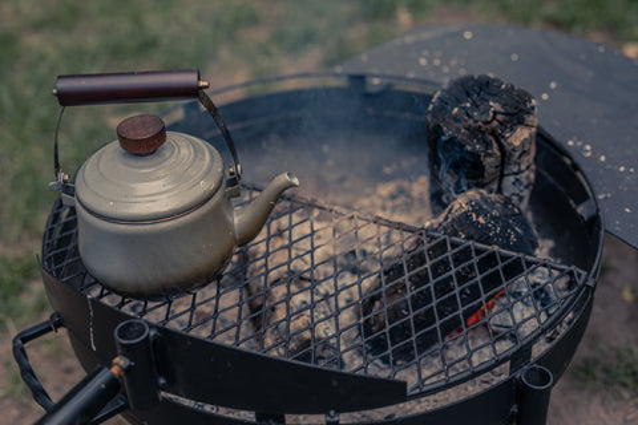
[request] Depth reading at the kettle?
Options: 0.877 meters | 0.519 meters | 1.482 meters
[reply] 0.877 meters
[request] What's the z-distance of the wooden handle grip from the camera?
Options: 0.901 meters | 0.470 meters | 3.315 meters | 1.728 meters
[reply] 0.901 meters
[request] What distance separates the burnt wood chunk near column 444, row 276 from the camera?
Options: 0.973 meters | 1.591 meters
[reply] 0.973 meters
